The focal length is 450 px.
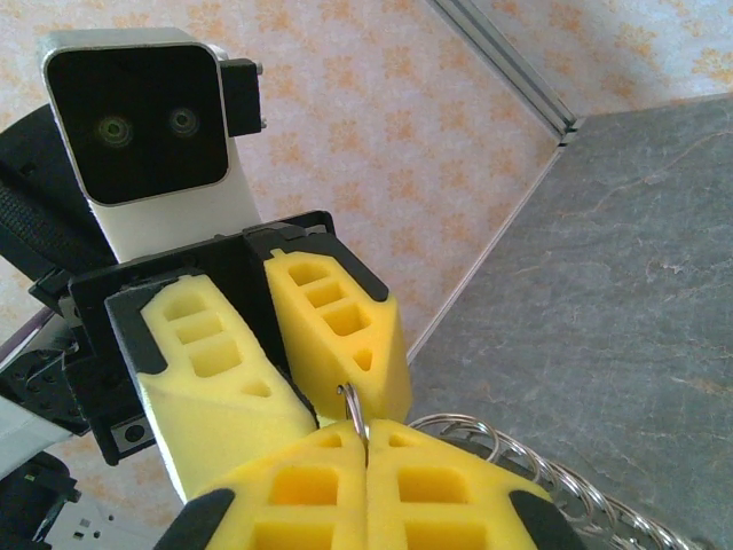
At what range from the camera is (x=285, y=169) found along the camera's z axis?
27.23 inches

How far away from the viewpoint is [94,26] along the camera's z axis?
0.583 m

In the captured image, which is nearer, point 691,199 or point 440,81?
point 691,199

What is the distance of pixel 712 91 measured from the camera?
20.59 inches

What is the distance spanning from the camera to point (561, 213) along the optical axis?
0.621 m

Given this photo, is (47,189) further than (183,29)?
No

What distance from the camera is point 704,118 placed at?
1.677 feet

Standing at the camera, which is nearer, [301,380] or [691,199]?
[301,380]

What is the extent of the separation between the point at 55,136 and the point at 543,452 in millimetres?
456

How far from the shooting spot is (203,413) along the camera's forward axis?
90mm

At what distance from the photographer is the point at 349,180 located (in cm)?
72.2

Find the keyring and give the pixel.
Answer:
[504,453]

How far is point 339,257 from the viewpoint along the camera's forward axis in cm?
13.7

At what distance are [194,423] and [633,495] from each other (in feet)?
1.269

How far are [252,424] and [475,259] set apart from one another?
75.9 centimetres

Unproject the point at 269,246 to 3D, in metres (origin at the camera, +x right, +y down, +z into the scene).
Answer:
(-0.032, -0.008, 0.140)

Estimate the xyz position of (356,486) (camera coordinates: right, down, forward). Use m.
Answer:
(-0.002, 0.031, 0.064)

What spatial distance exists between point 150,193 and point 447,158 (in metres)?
0.669
